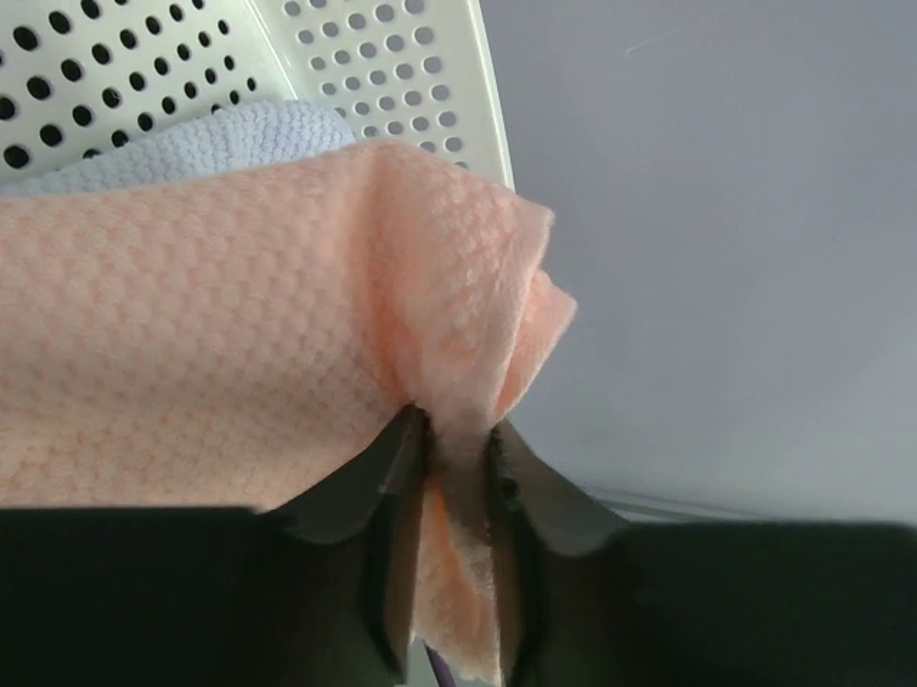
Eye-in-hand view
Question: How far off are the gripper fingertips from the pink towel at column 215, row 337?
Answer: 62 millimetres from the fingertips.

